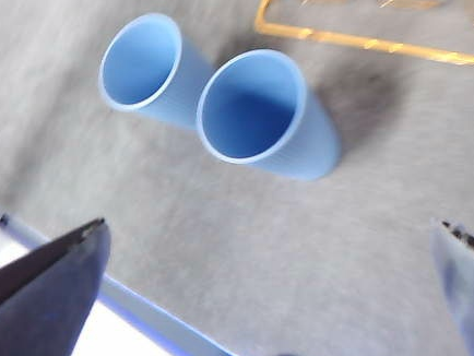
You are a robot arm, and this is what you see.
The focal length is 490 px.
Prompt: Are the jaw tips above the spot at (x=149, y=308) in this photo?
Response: Yes.

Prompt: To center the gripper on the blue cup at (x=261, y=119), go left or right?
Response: Left, that's it.

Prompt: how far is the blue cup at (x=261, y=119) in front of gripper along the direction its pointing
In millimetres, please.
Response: 275 millimetres ahead.

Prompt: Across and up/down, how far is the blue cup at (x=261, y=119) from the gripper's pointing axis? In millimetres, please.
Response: It's 15 millimetres left and 63 millimetres down in the gripper's frame.

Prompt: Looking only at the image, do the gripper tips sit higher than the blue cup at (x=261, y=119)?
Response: No.

